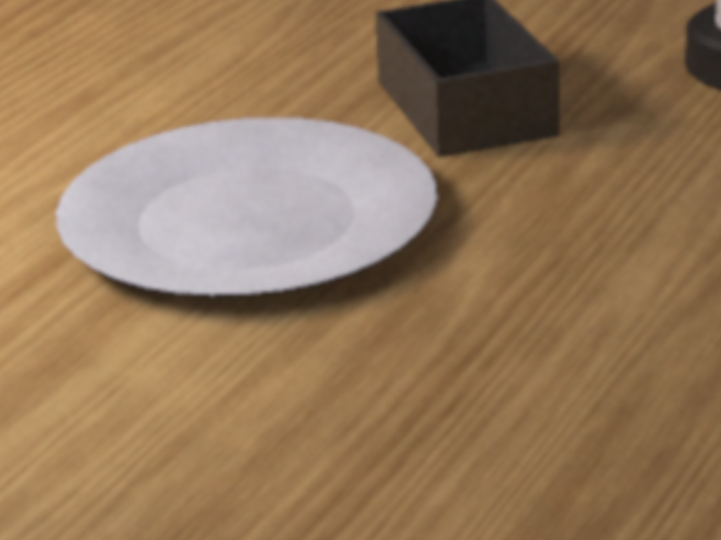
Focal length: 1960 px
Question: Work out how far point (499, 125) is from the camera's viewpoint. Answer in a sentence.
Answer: That's 1.26 m.

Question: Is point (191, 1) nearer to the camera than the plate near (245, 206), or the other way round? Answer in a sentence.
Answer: The plate near (245, 206) is closer.

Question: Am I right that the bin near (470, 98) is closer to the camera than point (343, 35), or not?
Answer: Yep.

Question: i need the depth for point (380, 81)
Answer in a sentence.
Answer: I'd estimate 1.36 m.

